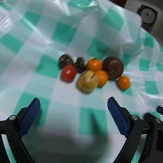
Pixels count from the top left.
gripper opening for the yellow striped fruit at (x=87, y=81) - 40 mm
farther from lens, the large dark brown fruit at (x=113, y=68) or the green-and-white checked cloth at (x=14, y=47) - the large dark brown fruit
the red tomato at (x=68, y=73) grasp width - 31 mm
